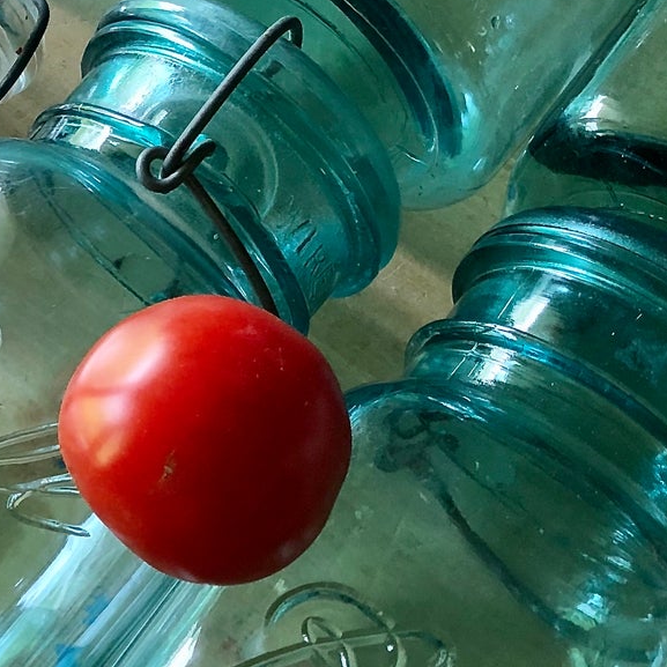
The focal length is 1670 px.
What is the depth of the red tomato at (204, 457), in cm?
38.0
